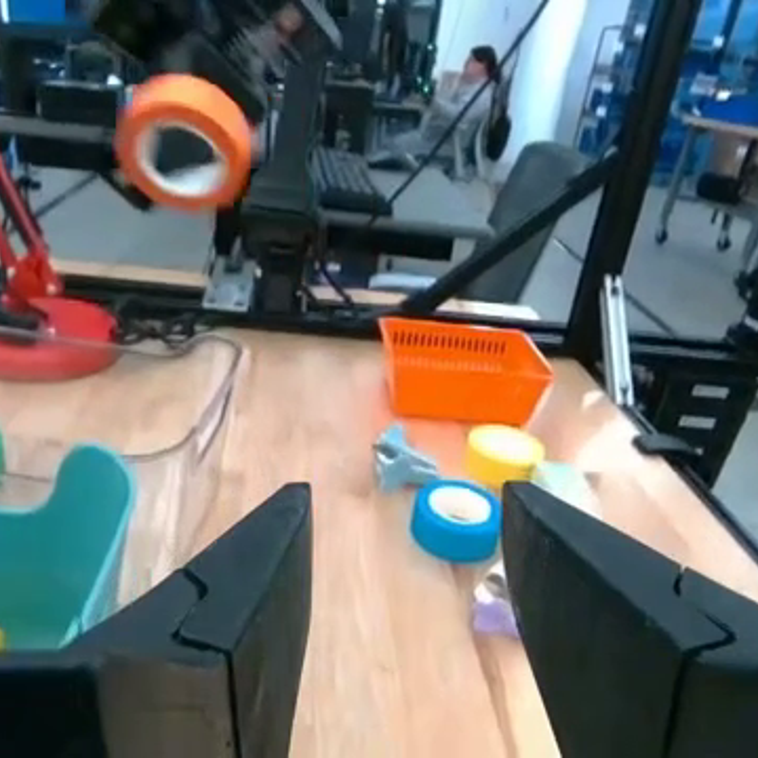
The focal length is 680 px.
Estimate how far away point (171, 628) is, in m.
0.062
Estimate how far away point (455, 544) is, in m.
0.448
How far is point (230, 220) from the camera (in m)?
1.023
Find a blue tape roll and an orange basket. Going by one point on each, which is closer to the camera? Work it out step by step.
Blue tape roll: pixel (457, 512), depth ≈ 46.3 cm
Orange basket: pixel (468, 371), depth ≈ 61.0 cm
Depths: 46.3 < 61.0
Answer: blue tape roll
